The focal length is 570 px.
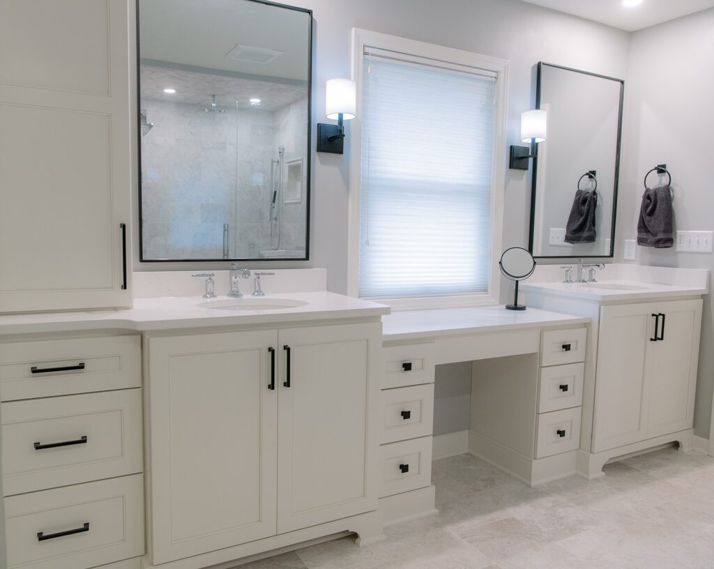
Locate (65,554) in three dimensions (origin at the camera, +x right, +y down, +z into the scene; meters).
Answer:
(-0.85, 0.79, 1.66)

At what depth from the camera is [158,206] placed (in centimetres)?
213

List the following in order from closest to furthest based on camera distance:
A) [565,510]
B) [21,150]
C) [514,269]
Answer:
[21,150] < [565,510] < [514,269]

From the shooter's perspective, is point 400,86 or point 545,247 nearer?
point 400,86

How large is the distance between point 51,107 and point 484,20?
208 cm

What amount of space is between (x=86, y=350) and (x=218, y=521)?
68 centimetres

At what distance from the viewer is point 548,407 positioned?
2621mm

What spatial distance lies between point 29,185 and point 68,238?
19 centimetres

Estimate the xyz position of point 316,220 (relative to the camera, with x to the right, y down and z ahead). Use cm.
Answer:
(-18, -28, 246)

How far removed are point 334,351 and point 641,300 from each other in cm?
168

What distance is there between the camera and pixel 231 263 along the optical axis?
2289 millimetres

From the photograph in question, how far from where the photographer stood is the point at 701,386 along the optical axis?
3074mm

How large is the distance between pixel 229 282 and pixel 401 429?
90 centimetres

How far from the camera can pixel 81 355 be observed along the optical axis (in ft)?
5.34

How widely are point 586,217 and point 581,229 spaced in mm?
72

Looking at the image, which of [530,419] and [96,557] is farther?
[530,419]

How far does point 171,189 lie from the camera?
215 centimetres

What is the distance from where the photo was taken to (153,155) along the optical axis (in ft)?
6.91

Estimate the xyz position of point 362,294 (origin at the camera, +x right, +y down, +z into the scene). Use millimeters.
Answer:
(25, 47, 2652)

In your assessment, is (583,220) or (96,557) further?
(583,220)

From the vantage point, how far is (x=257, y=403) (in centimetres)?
183

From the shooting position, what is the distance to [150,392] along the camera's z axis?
1679mm

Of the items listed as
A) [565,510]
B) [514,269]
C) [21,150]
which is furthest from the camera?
[514,269]
